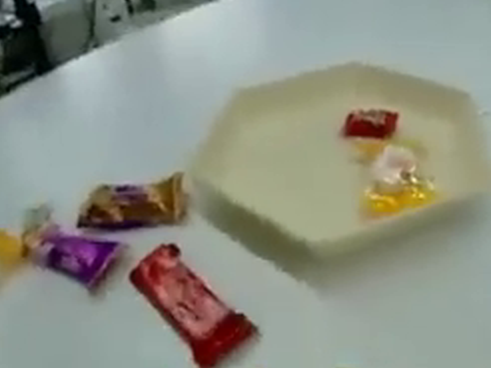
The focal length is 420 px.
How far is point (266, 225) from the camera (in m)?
0.198
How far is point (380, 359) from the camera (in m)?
0.146
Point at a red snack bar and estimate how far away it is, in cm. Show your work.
Pixel: (372, 123)
Endpoints: (346, 122), (396, 125)
Size in the image = √((396 - 346)² + (125 - 122)²) = 50 px
Physical size ≈ 3.1 cm
Depth = focal length × physical size / size in the image = 420 × 3.1 / 50 = 26.0 cm
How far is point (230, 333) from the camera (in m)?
0.150
